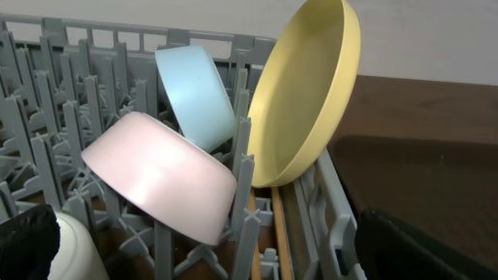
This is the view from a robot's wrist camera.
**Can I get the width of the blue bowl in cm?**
5.0 cm

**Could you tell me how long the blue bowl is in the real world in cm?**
9.9 cm

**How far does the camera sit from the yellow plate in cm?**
31.3 cm

